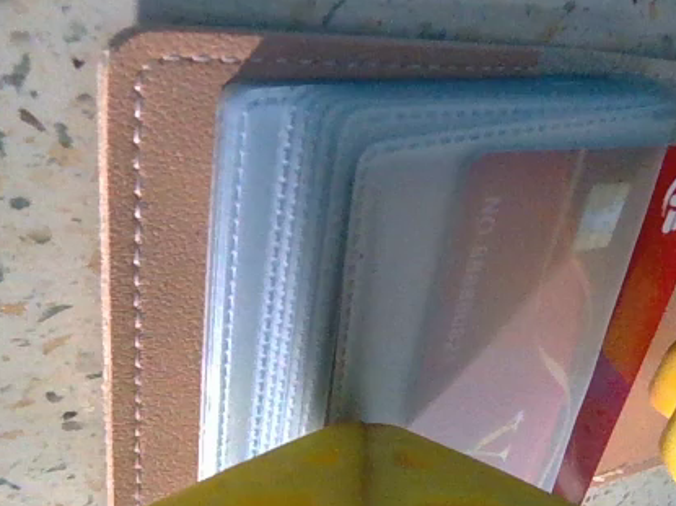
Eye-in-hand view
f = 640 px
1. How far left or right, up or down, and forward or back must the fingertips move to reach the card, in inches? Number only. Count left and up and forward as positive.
[-2.0, 0.6, 1.1]
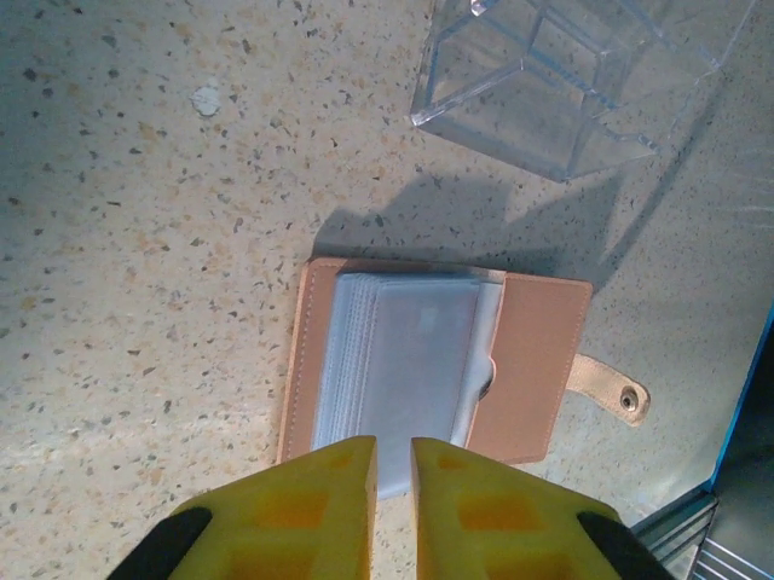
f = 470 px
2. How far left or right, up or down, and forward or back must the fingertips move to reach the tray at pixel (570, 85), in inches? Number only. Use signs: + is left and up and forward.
[-3.3, 2.3, 7.0]
